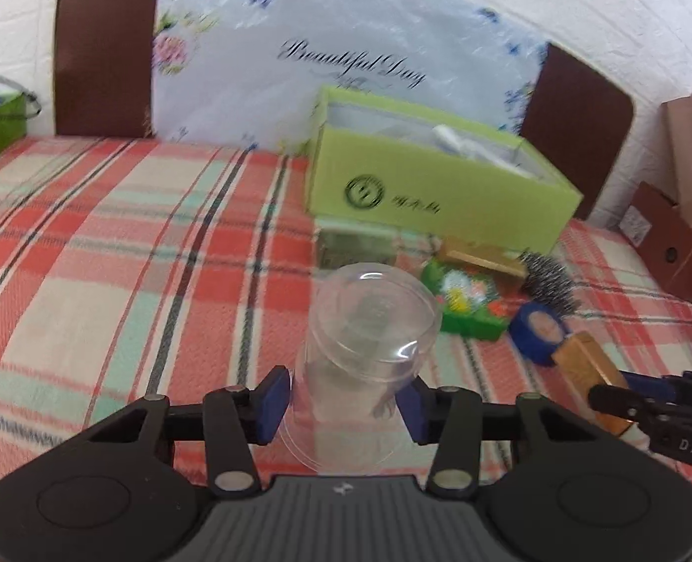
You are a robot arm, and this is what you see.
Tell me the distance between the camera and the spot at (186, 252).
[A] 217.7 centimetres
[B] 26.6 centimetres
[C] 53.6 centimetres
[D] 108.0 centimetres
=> B
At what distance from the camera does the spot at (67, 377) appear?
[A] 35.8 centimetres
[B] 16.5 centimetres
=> B
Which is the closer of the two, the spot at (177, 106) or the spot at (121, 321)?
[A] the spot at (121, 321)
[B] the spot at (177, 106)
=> A
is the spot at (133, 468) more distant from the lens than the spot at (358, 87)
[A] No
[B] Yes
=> A
